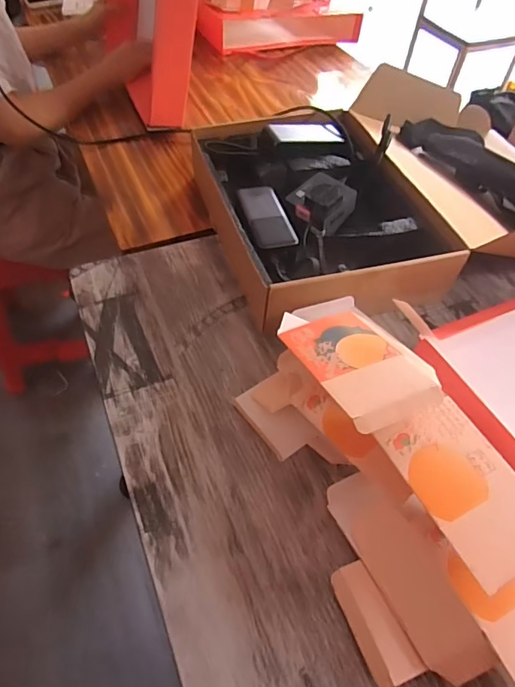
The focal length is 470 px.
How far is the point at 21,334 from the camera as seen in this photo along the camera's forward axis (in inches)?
63.62

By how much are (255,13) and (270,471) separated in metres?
1.110

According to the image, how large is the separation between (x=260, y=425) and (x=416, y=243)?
31.8 centimetres

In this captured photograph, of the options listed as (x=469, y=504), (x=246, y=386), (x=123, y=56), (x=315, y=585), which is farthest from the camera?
(x=123, y=56)

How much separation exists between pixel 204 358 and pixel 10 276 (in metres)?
0.856

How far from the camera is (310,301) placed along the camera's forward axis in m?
0.529

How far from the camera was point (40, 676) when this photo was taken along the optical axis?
37.19 inches

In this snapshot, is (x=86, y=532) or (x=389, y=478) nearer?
(x=389, y=478)

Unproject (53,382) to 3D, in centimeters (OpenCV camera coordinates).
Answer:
(-57.5, 11.0, 130.0)

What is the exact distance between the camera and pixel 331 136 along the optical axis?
699mm

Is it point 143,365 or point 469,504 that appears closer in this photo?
point 469,504

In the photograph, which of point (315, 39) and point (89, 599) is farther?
point (315, 39)

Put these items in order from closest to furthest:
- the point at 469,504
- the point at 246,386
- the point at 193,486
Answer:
the point at 469,504
the point at 193,486
the point at 246,386

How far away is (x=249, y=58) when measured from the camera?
1.083 metres

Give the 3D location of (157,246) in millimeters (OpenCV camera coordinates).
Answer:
(-144, -140, 669)

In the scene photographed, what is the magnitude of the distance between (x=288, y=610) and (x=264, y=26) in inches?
47.62

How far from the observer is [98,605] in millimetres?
1035

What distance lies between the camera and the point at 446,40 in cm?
237.3

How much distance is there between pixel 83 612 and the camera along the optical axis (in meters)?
1.023

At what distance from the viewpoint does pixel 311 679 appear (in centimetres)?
36.2

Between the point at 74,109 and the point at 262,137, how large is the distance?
419 millimetres

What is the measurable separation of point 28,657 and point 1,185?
3.151ft

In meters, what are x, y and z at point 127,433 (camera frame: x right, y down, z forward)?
(-0.133, 0.092, 0.476)
